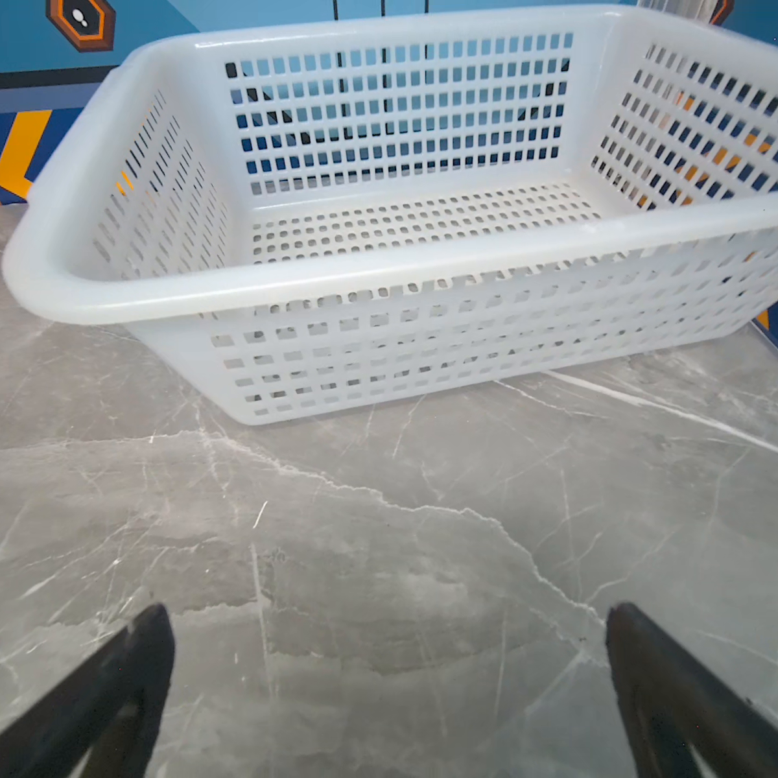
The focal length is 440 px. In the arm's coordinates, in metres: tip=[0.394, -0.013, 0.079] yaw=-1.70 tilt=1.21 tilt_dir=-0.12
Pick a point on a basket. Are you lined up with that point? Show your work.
Basket: at (366, 212)
Spot straight below the gripper: (389, 691)
Offset right in the picture ~ -0.014 m
Offset up in the picture ~ 0.285 m
Picture right, in the arm's axes = (cos(yaw), sin(yaw)) = (cos(-1.70), sin(-1.70)) = (-0.129, -0.992)
Picture up, in the arm's axes = (-sin(yaw), cos(yaw)) = (0.992, -0.129)
Move = offset right * picture right + offset up * picture up = -0.014 * (-0.129, -0.992) + 0.285 * (0.992, -0.129) = (0.285, -0.023) m
Target = tip + move = (0.394, -0.013) + (0.285, -0.023) = (0.679, -0.036) m
Length of the move = sqrt(0.285**2 + (-0.023)**2) = 0.286 m
Lined up (within 0.02 m)? 0.286 >= 0.02, so no
